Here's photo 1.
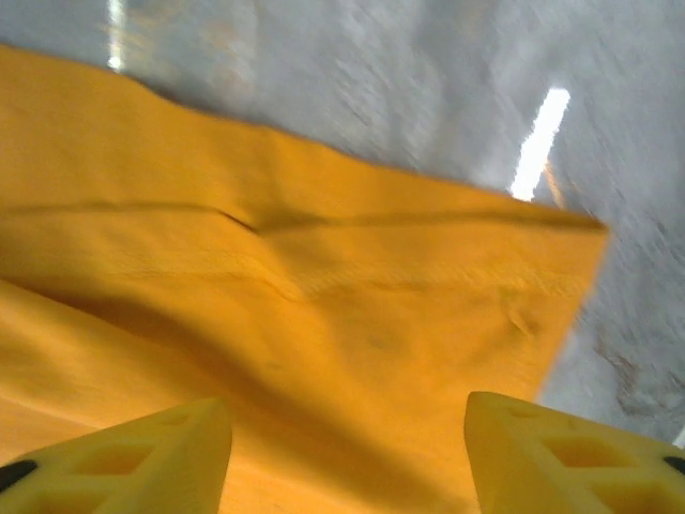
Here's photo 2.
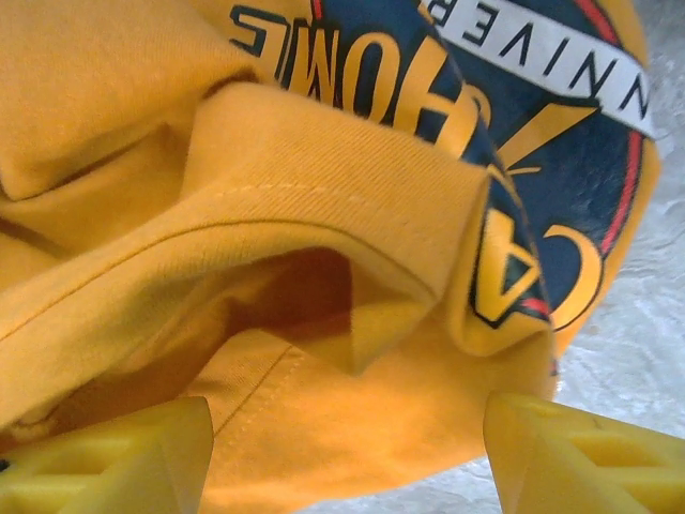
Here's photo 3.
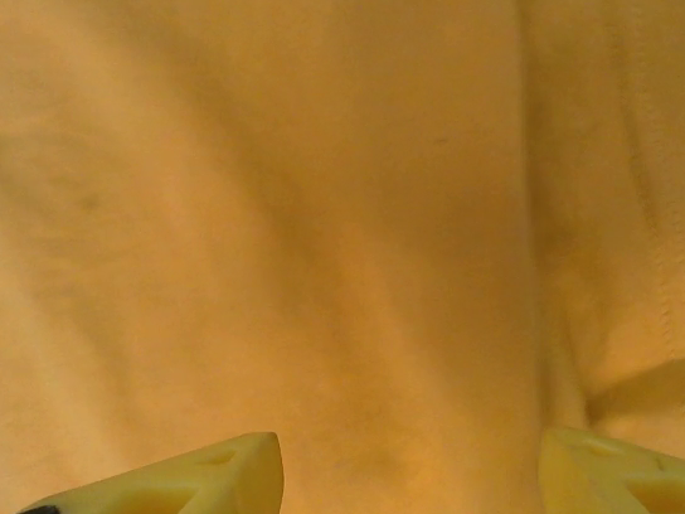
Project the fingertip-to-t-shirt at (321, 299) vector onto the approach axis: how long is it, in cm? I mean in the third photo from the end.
Approximately 5.3 cm
